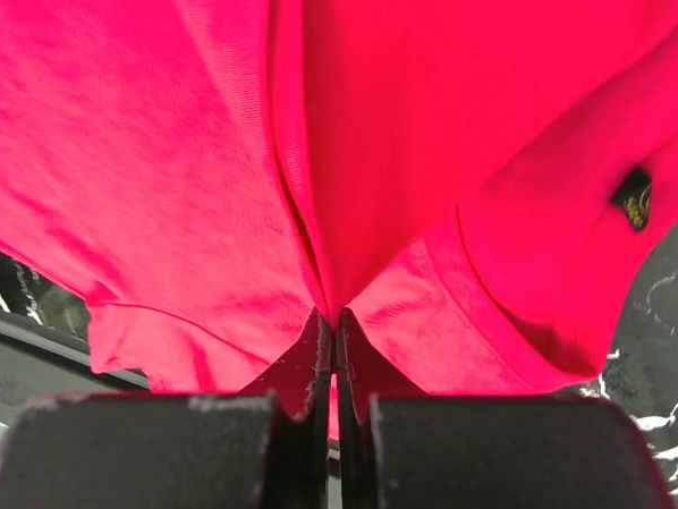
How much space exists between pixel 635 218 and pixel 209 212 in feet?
0.640

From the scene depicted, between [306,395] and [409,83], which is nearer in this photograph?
[306,395]

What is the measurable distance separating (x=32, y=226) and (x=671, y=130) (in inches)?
13.70

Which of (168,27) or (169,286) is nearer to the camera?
(168,27)

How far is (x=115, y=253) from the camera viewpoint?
0.275m

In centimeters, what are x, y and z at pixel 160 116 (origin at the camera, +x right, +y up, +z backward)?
(-8.9, 6.9, -22.0)

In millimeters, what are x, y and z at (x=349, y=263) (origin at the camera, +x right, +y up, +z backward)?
(4, -3, -148)

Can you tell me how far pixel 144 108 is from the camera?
0.221m

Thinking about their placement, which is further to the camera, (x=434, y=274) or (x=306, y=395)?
(x=434, y=274)

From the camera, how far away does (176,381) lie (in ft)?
1.026

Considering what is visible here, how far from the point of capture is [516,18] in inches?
5.88

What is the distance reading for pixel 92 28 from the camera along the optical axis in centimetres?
21.0

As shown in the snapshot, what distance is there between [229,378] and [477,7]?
0.250 m

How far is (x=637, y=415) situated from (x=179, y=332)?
26.1 centimetres

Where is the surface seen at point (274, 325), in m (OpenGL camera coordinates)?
(-0.037, -0.042, -0.259)

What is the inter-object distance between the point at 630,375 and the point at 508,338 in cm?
5.8

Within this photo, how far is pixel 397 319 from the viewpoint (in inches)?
8.99

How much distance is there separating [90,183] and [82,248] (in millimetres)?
51

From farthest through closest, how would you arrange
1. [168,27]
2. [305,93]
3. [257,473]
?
[168,27]
[305,93]
[257,473]

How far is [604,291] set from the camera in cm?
18.3

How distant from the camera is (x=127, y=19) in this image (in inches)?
7.98

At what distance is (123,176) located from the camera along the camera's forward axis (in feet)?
0.807

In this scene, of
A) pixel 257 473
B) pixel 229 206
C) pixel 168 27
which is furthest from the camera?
pixel 229 206
